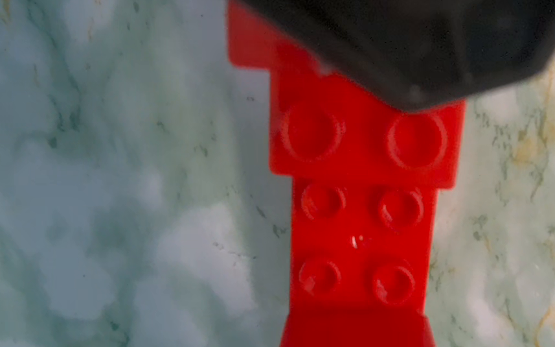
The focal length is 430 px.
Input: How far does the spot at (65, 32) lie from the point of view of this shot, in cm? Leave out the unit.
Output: 14.0
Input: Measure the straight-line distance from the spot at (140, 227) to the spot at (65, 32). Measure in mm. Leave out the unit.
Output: 57
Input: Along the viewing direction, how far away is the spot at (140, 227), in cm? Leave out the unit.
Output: 14.9
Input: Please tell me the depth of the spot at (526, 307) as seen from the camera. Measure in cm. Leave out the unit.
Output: 12.5
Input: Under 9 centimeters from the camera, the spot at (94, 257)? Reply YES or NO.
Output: NO
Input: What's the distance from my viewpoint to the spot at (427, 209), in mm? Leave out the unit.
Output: 73
